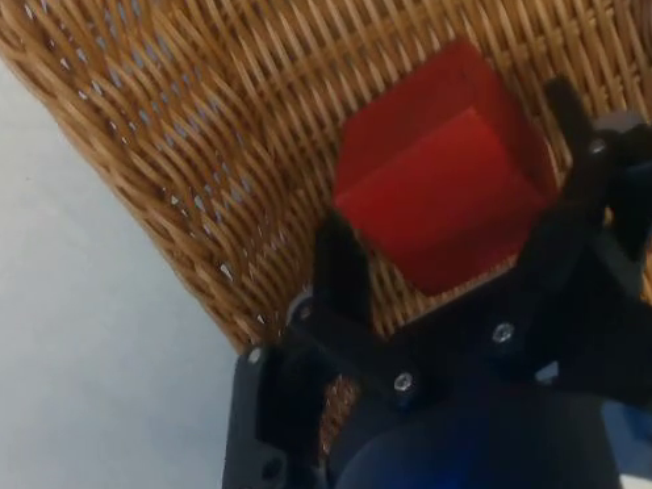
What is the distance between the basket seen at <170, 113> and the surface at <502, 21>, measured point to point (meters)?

0.108

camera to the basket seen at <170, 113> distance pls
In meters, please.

0.257

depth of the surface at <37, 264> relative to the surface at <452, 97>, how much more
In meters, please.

0.125

